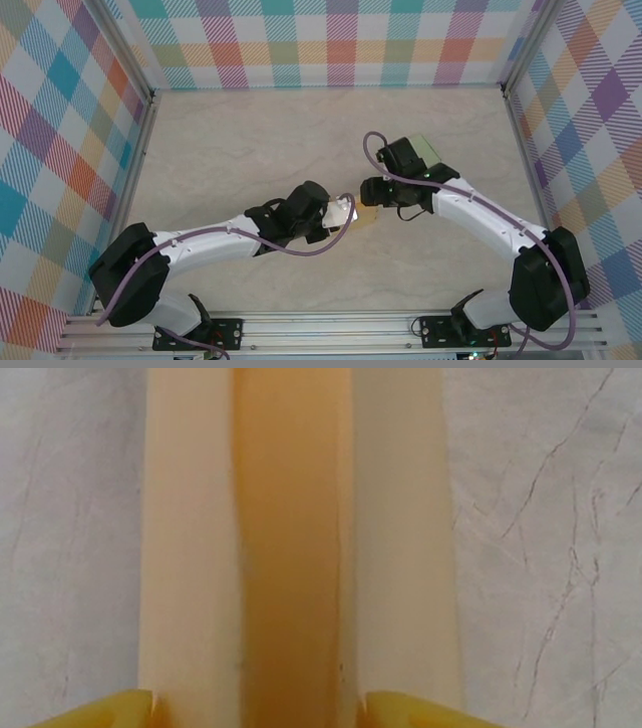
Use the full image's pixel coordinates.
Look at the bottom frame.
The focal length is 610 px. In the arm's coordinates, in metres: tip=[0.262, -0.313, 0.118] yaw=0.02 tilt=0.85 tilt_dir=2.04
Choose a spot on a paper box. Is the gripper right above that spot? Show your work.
Paper box: at (296, 508)
Where the gripper would land: (261, 726)
Error right in the image ≈ 0.008 m
Error up in the image ≈ 0.032 m
Image right, in the arm's axes = (cos(yaw), sin(yaw)) = (cos(0.02), sin(0.02)) = (1.000, 0.020)
Image up, in the arm's axes = (-sin(yaw), cos(yaw)) = (-0.020, 1.000)
Move = error right × image right + error up × image up = 0.008 × (1.000, 0.020) + 0.032 × (-0.020, 1.000) = (0.007, 0.032) m
New position = tip + move = (0.262, -0.313) + (0.007, 0.032) = (0.269, -0.281) m
Distance to move = √(0.007² + 0.032²) = 0.033 m
Lined up (within 0.02 m)? 0.033 ≥ 0.02, so no
